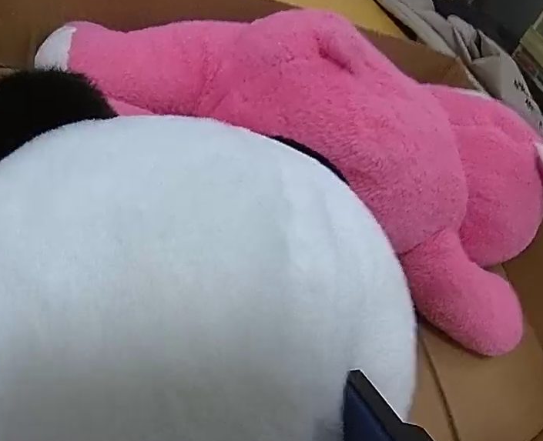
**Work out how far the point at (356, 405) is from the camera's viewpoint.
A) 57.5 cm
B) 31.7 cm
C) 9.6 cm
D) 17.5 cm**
C)

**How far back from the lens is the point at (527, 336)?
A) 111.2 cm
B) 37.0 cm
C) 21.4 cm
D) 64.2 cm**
B)

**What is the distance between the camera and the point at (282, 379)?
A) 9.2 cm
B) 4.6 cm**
A)

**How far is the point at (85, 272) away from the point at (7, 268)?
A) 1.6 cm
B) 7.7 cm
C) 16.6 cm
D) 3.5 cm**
A)

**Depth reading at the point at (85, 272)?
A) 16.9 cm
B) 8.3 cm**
B)

